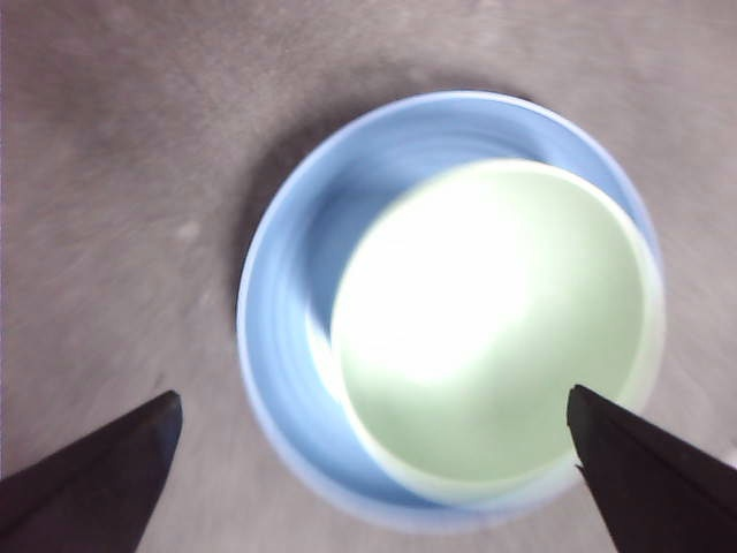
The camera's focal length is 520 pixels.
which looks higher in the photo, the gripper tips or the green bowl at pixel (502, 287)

the green bowl at pixel (502, 287)

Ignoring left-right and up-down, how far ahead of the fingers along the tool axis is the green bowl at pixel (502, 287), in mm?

~138 mm

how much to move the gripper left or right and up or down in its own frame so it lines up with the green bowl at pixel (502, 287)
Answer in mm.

62 mm right, 25 mm down

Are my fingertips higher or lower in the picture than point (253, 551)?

higher

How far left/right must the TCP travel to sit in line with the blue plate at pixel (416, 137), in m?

0.016 m right

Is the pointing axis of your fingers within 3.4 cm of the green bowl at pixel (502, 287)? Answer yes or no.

no

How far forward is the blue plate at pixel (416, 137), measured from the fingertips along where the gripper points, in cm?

~13.6 cm

